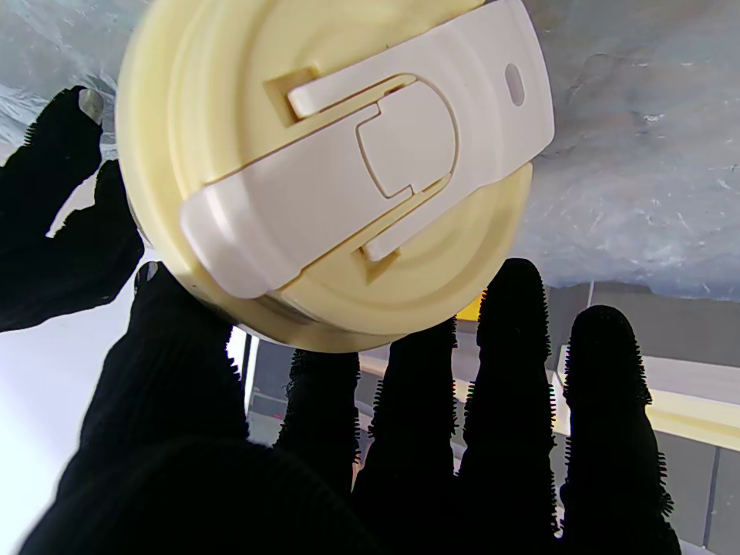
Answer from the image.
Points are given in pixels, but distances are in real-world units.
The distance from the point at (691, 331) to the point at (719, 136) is 31.2 centimetres.
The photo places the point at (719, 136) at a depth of 14.2 centimetres.
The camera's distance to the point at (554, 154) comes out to 18.0 centimetres.
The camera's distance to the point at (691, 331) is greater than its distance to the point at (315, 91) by 29.5 centimetres.
